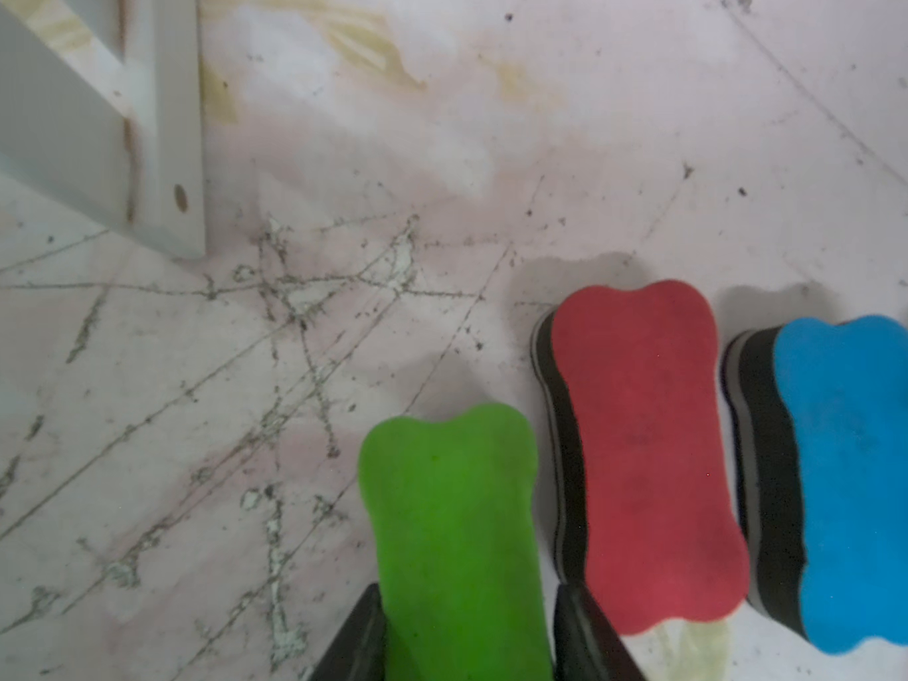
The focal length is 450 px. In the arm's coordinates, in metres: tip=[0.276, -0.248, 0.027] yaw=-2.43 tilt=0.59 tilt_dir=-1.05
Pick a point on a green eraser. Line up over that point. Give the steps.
Green eraser: at (446, 477)
Going straight down, the gripper lands at: (475, 608)
Error right in the picture: about -0.006 m
Error up in the picture: about 0.026 m
Picture right, in the arm's axes = (cos(yaw), sin(yaw)) = (cos(-2.43), sin(-2.43)) = (-0.757, -0.653)
Picture up, in the arm's axes = (-sin(yaw), cos(yaw)) = (0.653, -0.757)
Move = error right * picture right + error up * picture up = -0.006 * (-0.757, -0.653) + 0.026 * (0.653, -0.757) = (0.022, -0.016) m
New position = tip + move = (0.276, -0.248) + (0.022, -0.016) = (0.298, -0.264) m
Distance to move = sqrt(0.022^2 + (-0.016)^2) = 0.027 m
Lined up already (within 0.02 m)? 0.027 >= 0.02, so no
